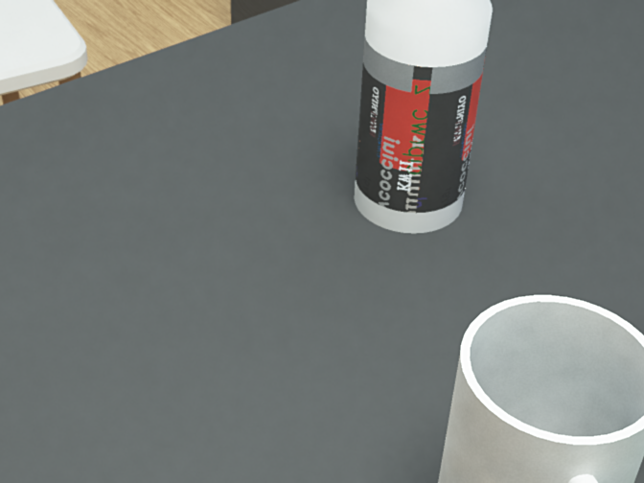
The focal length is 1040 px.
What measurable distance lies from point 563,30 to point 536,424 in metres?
0.43

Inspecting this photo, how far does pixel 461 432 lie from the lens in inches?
14.97

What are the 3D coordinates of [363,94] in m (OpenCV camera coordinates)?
(0.023, -0.081, 0.571)

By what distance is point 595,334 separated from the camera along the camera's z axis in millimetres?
401

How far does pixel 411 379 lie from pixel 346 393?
0.03 meters

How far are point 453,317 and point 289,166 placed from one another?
159 mm

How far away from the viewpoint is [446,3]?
20.36 inches

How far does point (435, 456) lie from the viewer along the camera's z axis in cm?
47.9

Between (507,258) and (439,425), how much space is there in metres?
0.13

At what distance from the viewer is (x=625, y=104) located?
71.5 cm

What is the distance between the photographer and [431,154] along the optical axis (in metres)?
0.57

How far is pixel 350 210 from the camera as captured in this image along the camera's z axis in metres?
0.62

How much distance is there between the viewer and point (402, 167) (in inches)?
22.59

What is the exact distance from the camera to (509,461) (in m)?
0.36

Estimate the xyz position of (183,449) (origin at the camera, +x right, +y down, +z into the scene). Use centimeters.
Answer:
(-6.4, 9.6, 47.7)

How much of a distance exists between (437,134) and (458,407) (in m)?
0.21

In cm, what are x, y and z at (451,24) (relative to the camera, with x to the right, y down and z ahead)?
(6.5, -10.8, 52.0)
